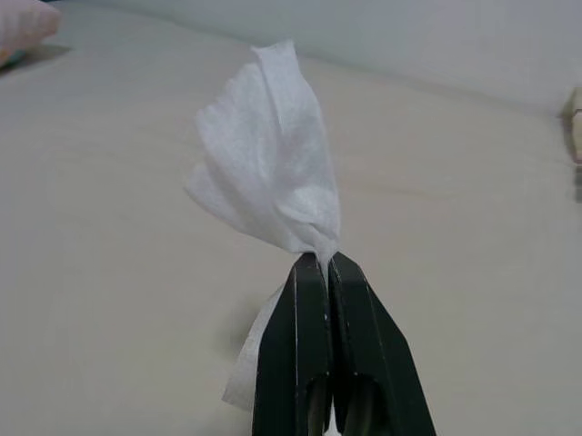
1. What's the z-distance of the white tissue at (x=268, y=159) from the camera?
It's about 107 mm away.
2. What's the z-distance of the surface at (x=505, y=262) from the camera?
It's about 392 mm away.
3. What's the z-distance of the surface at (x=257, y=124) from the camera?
It's about 110 mm away.
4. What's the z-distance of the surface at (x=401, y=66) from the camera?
It's about 831 mm away.
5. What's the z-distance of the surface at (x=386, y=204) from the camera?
It's about 458 mm away.
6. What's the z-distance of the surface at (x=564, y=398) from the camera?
It's about 276 mm away.
